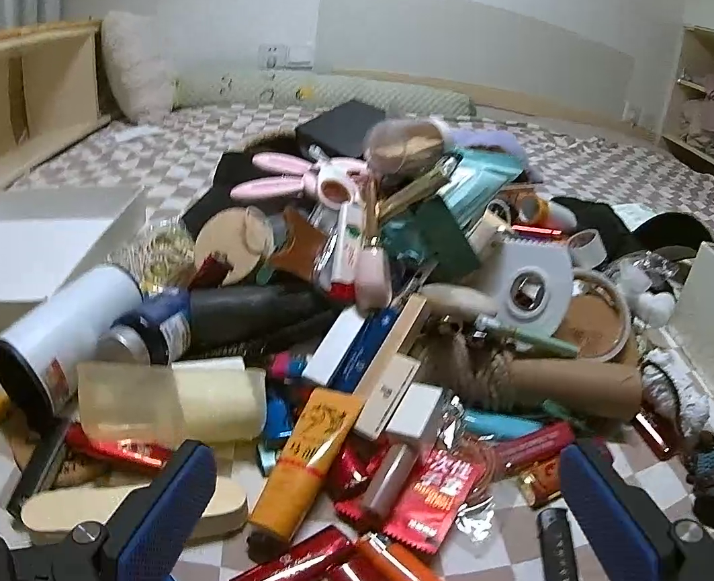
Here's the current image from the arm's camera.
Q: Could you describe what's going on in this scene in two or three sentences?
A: A big, jumbled heap of small household items, including tubes, boxes, packets and rolls of tape, is piled on a checkered surface that looks like a bed. Two dark gripper fingers with blue pads reach in from the bottom corners. Behind the pile are a long bolster, a fluffy cushion and pale walls with an outlet.
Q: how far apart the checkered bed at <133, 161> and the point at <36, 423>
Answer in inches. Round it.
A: approx. 23 inches
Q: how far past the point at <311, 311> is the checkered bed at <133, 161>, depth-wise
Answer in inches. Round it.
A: approx. 14 inches
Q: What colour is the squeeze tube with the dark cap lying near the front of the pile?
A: The squeeze tube is yellow-orange.
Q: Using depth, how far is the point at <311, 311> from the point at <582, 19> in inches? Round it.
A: approx. 58 inches
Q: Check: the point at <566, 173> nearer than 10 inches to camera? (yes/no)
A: no
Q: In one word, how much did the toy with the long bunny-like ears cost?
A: Unknown
